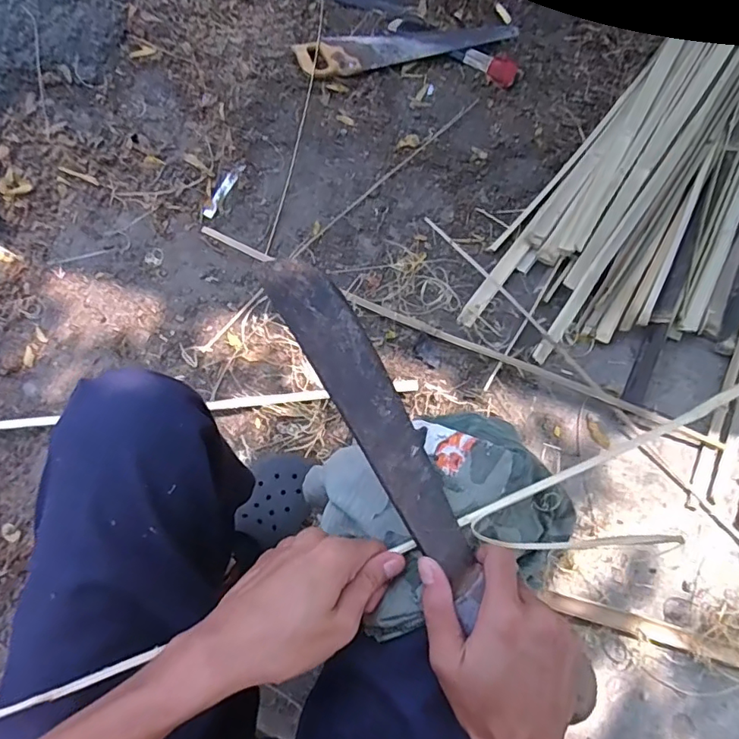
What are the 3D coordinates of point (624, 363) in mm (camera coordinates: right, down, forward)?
(476, -11, 990)

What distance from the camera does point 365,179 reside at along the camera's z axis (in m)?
1.15

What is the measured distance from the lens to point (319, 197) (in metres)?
1.12

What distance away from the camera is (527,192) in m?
1.15

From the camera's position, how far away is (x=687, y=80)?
3.866 ft

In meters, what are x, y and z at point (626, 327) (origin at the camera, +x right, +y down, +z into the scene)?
(0.488, -0.080, 1.009)

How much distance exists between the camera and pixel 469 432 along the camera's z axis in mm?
413

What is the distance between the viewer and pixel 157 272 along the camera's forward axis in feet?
3.44

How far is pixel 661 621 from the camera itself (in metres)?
0.79

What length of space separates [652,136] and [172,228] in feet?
3.38

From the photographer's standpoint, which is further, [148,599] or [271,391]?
[271,391]

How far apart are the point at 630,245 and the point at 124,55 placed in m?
1.19

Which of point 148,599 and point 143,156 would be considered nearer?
point 148,599

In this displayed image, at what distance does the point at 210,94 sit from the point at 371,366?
1.11m

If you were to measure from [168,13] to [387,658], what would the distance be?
145.4cm

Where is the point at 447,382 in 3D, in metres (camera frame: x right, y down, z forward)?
(0.141, 0.023, 0.965)

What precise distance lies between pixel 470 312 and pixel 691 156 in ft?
1.96

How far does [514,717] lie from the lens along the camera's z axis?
0.33 metres

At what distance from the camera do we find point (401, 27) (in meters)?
1.29

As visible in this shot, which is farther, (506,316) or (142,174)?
(142,174)

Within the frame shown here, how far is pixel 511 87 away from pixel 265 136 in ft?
1.92

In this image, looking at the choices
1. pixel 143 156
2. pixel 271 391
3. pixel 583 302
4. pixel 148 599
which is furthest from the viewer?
pixel 143 156

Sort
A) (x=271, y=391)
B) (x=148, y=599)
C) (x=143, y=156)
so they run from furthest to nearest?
(x=143, y=156) > (x=271, y=391) > (x=148, y=599)
